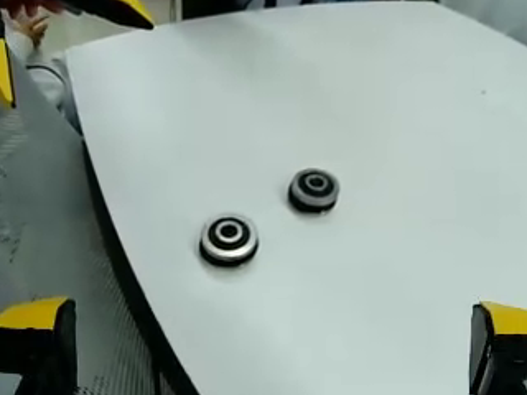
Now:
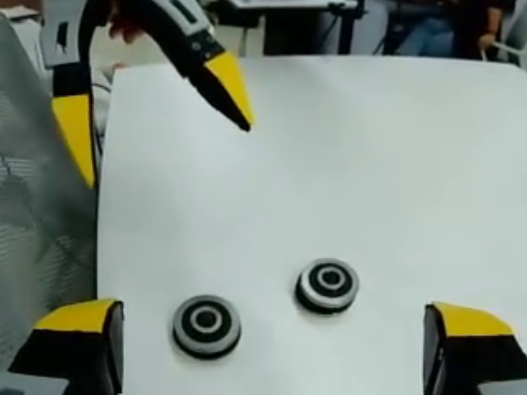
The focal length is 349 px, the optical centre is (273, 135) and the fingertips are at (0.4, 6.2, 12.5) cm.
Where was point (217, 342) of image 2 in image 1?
[242, 248]
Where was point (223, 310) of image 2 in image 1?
[240, 222]
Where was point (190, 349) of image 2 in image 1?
[219, 260]
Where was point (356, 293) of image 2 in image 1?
[338, 192]
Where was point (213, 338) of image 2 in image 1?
[237, 245]
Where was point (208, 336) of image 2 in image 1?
[233, 244]
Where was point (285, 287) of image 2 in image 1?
[280, 194]
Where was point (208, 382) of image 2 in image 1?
[241, 284]
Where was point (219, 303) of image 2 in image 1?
[236, 217]
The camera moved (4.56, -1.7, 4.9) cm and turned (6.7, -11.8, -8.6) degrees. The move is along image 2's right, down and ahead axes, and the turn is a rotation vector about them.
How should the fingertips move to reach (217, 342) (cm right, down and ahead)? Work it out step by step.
Same point in image 1: (242, 248)
Lens distortion: too large to triangulate
Depth ≈ 17.9 cm
Right of the camera ≈ -3.3 cm
Down from the camera ≈ 12.2 cm
From the fingertips = (right, down, depth) - fingertips = (-3.3, 12.2, 17.9) - (0.4, 6.2, 12.5) = (-3.7, 6.0, 5.4) cm
Would closing now pinch that exact spot? no
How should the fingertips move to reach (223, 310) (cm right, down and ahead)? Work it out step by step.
Same point in image 1: (240, 222)
Lens distortion: large, but it mostly cancels out here
Without the rotation = (240, 222) rotated by (-6.7, 11.8, 8.6) degrees = (296, 266)
Shift in x = 296 - 223 = 73 px
Pixels from centre = 296 - 273 = 23 px
Depth = (focal length * move right - pixels from centre * move ahead) / shift = (349 * 4.56 - 23 * 4.9) / 73 = (1591.44 - 112.7) / 73 = 1478.74 / 73 = 20.3 cm
Right of the camera ≈ -3.2 cm
Down from the camera ≈ 11.2 cm
From the fingertips = (right, down, depth) - fingertips = (-3.2, 11.2, 20.3) - (0.4, 6.2, 12.5) = (-3.6, 5.0, 7.8) cm
Would closing now pinch that exact spot? no
